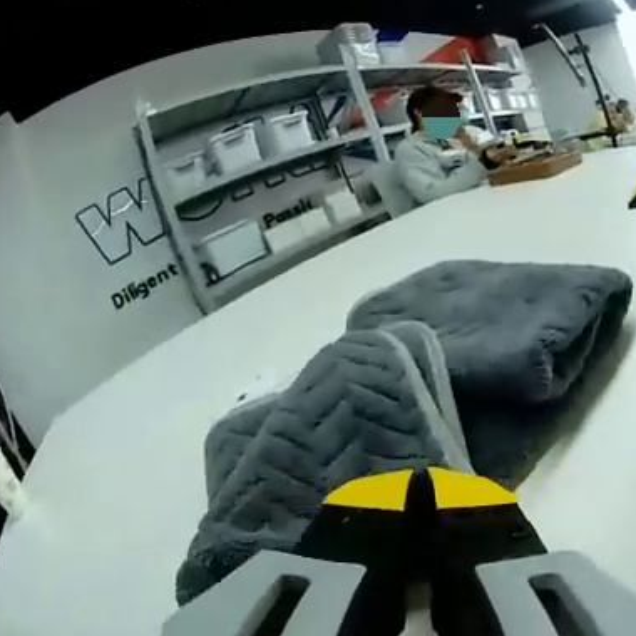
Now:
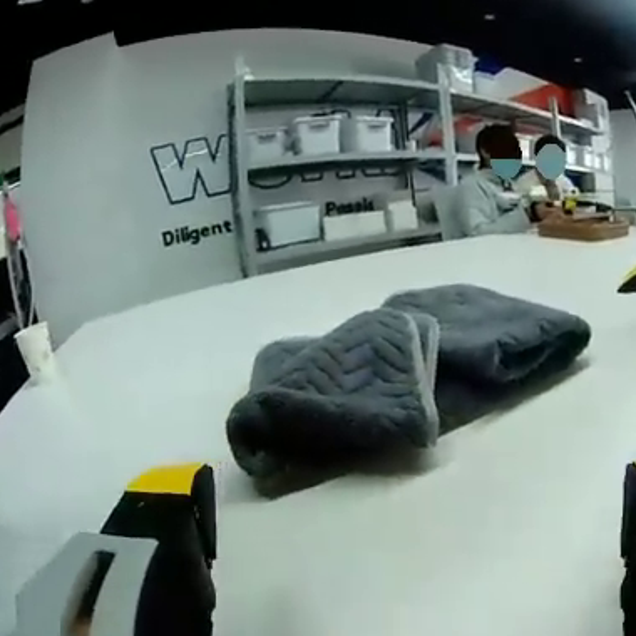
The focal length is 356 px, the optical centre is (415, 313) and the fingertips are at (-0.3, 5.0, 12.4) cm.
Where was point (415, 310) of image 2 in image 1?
[394, 319]
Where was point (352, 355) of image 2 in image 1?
[325, 430]
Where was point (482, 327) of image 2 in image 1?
[500, 321]
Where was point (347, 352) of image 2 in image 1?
[316, 427]
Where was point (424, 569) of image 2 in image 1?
out of view
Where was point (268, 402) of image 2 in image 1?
[218, 567]
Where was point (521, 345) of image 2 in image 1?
[570, 335]
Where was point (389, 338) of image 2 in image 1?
[370, 383]
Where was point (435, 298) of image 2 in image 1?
[415, 291]
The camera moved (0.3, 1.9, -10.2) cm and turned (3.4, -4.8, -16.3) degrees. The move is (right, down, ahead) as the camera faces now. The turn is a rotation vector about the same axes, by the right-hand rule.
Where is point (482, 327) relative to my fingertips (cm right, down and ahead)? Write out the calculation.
Match in image 1: (500, 321)
Lens distortion: small
Without the rotation = (500, 321) rotated by (-3.4, 4.8, 16.3) degrees = (523, 371)
Parallax in y = 371 - 327 = 44 px
Pixels from centre = 371 - 313 = 58 px
Depth = (focal length * move down - pixels from centre * move ahead) / parallax = (356 * 1.9 - 58 * (-10.2)) / 44 = (676.4 - (-591.6)) / 44 = 1268 / 44 = 28.8 cm
Right of the camera = (x - centre x) * depth / focal length = (482 - 415) * 28.8 / 356 = 5.4 cm
Down from the camera = (y - centre y) * depth / focal length = (327 - 313) * 28.8 / 356 = 1.1 cm
From the fingertips = (right, down, depth) - fingertips = (5.4, 1.1, 28.8) - (-0.3, 5.0, 12.4) = (5.7, -3.9, 16.4) cm
Is that point where the fingertips would close? no
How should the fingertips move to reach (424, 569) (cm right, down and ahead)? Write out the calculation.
Match in image 1: out of view, so can't triangulate
Estimated depth: about 13.1 cm
Right of the camera: about 0.4 cm
Down from the camera: about 11.7 cm
From the fingertips = (right, down, depth) - fingertips = (0.4, 11.7, 13.1) - (-0.3, 5.0, 12.4) = (0.7, 6.7, 0.7) cm
Is that point where the fingertips would close? no
